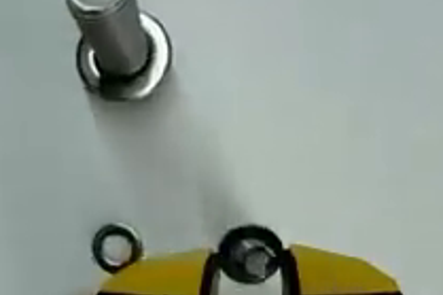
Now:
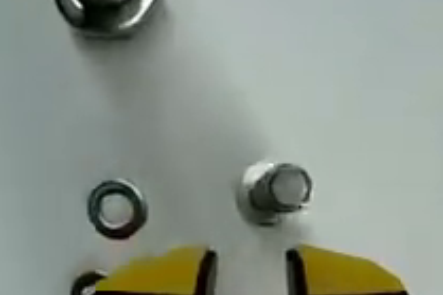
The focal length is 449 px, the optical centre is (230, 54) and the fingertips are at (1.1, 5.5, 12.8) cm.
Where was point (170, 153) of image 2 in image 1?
[168, 207]
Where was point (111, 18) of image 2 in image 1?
[123, 87]
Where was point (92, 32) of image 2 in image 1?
[105, 97]
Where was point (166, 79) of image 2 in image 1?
[169, 143]
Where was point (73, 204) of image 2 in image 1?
[75, 242]
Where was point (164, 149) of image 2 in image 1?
[162, 203]
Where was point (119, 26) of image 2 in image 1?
[131, 95]
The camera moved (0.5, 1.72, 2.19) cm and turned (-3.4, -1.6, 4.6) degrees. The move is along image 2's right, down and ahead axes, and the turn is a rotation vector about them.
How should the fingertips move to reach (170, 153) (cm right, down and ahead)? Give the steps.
Match in image 1: (168, 207)
Lens distortion: too large to triangulate
Estimated depth ~ 14.4 cm
Right of the camera = (x - centre x) * depth / focal length = (170 - 230) * 14.4 / 449 = -1.9 cm
Down from the camera = (y - centre y) * depth / focal length = (153 - 54) * 14.4 / 449 = 3.2 cm
From the fingertips = (right, down, depth) - fingertips = (-1.9, 3.2, 14.4) - (1.1, 5.5, 12.8) = (-3.0, -2.3, 1.6) cm
Is that point where the fingertips would close? no
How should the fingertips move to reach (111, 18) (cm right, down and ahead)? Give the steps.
Match in image 1: (123, 87)
Lens distortion: small
Corrected for the turn = (123, 87) rotated by (3.4, 1.6, -4.6) degrees = (138, 68)
Parallax in y = 68 - 18 = 50 px
Pixels from centre = 68 - 54 = 14 px
Depth = (focal length * move down - pixels from centre * move ahead) / parallax = (449 * 1.72 - 14 * 2.19) / 50 = (772.28 - 30.66) / 50 = 741.62 / 50 = 14.8 cm
Right of the camera = (x - centre x) * depth / focal length = (111 - 230) * 14.8 / 449 = -3.9 cm
Down from the camera = (y - centre y) * depth / focal length = (18 - 54) * 14.8 / 449 = -1.2 cm
From the fingertips = (right, down, depth) - fingertips = (-3.9, -1.2, 14.8) - (1.1, 5.5, 12.8) = (-5.0, -6.7, 2.0) cm
Is that point where the fingertips would close? no
